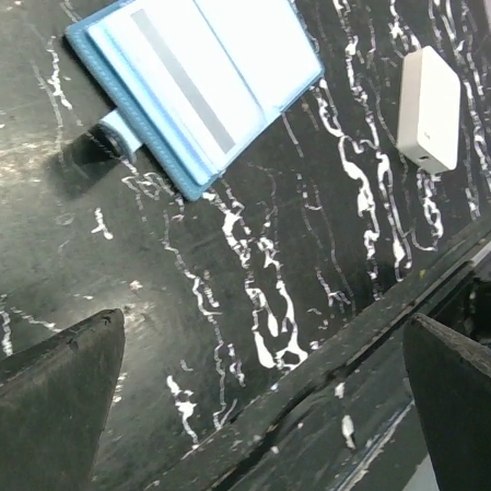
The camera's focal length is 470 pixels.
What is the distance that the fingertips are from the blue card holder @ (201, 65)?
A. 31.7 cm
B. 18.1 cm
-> B
